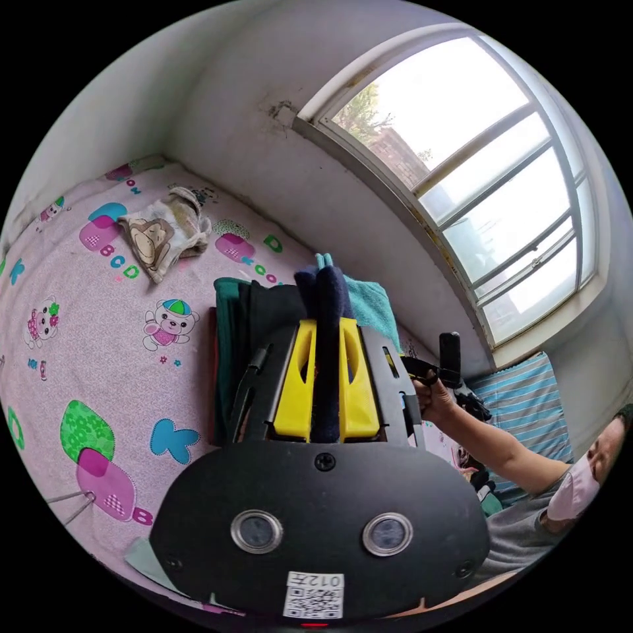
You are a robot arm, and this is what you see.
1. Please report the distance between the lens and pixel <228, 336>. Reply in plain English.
The camera is separated from pixel <228, 336> by 14 inches.
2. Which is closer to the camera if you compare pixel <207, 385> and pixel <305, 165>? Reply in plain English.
Of pixel <207, 385> and pixel <305, 165>, the camera is closer to pixel <207, 385>.
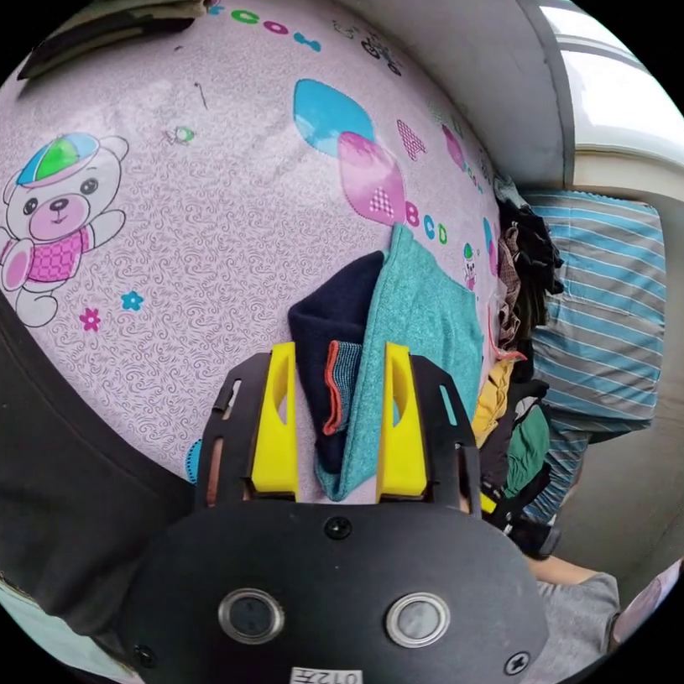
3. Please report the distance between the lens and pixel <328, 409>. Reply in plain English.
The camera is separated from pixel <328, 409> by 9 inches.
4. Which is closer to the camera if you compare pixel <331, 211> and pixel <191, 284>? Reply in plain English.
Of pixel <331, 211> and pixel <191, 284>, the camera is closer to pixel <191, 284>.
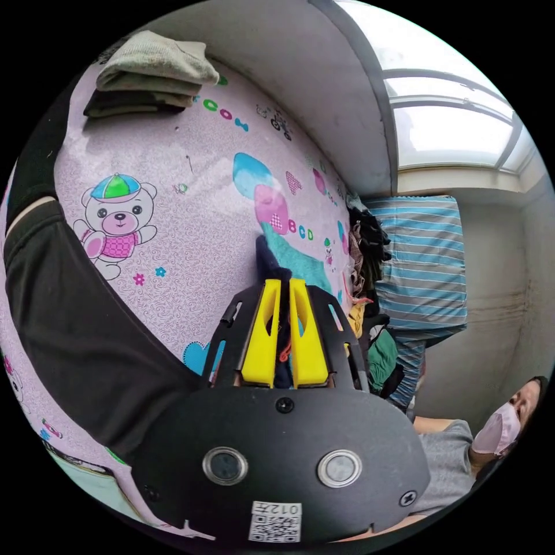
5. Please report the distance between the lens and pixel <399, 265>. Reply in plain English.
The camera is separated from pixel <399, 265> by 50 inches.
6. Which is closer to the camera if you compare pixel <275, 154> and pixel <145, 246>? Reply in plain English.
Of pixel <275, 154> and pixel <145, 246>, the camera is closer to pixel <145, 246>.
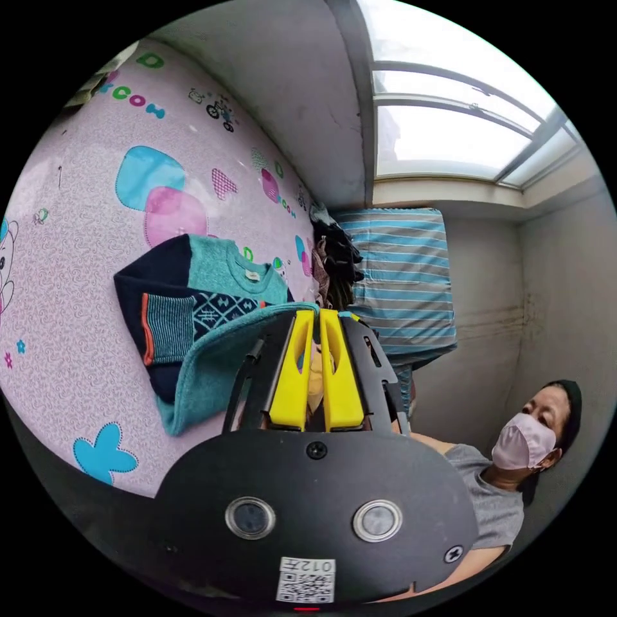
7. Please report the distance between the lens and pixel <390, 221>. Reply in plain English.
The camera is separated from pixel <390, 221> by 53 inches.
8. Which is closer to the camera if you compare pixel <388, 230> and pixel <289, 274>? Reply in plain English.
Of pixel <388, 230> and pixel <289, 274>, the camera is closer to pixel <289, 274>.
